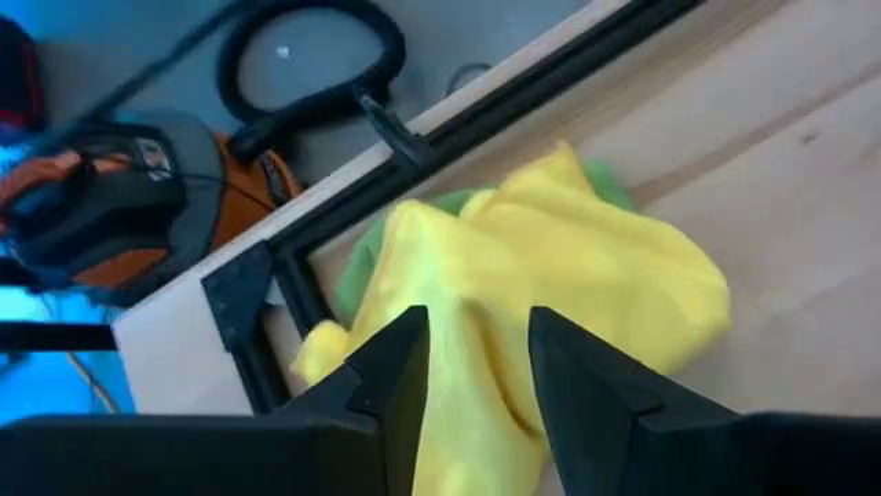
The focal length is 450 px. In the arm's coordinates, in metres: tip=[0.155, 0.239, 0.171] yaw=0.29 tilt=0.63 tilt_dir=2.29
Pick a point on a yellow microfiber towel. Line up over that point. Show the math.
Yellow microfiber towel: at (540, 247)
Going straight down, the gripper lands at: (546, 343)
Offset right in the picture ≈ 0.006 m
Offset up in the picture ≈ 0.042 m
Picture right, in the arm's axes = (cos(yaw), sin(yaw)) = (cos(0.29), sin(0.29)) = (0.958, 0.286)
Picture up, in the arm's axes = (-sin(yaw), cos(yaw)) = (-0.286, 0.958)
Move = offset right × picture right + offset up × picture up = 0.006 × (0.958, 0.286) + 0.042 × (-0.286, 0.958) = (-0.006, 0.042) m
New position = tip + move = (0.155, 0.239) + (-0.006, 0.042) = (0.149, 0.281) m
Distance to move = √((-0.006)² + 0.042²) = 0.042 m
Already lined up (within 0.02 m)? 0.042 ≥ 0.02, so no
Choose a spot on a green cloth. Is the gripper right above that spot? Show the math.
Green cloth: at (613, 194)
Going straight down, the gripper lands at: (546, 343)
Offset right in the picture ≈ 0.046 m
Offset up in the picture ≈ 0.088 m
Picture right, in the arm's axes = (cos(yaw), sin(yaw)) = (cos(0.29), sin(0.29)) = (0.958, 0.286)
Picture up, in the arm's axes = (-sin(yaw), cos(yaw)) = (-0.286, 0.958)
Move = offset right × picture right + offset up × picture up = 0.046 × (0.958, 0.286) + 0.088 × (-0.286, 0.958) = (0.019, 0.097) m
New position = tip + move = (0.155, 0.239) + (0.019, 0.097) = (0.174, 0.336) m
Distance to move = √(0.019² + 0.097²) = 0.099 m
Lined up (within 0.02 m)? 0.099 ≥ 0.02, so no
